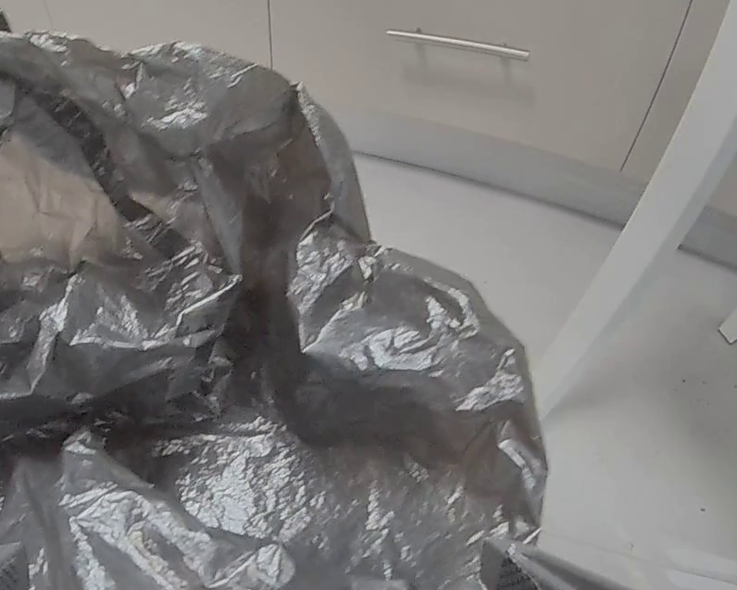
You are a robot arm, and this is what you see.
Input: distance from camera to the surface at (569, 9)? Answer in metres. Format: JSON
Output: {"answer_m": 0.458}
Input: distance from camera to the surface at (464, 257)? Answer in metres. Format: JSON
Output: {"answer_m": 0.606}
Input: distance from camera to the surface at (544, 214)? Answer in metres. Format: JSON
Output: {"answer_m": 0.681}
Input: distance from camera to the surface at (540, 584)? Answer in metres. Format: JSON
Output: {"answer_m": 0.076}
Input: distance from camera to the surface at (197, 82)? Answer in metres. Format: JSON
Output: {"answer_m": 0.136}
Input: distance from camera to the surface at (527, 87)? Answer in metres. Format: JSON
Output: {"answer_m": 0.533}
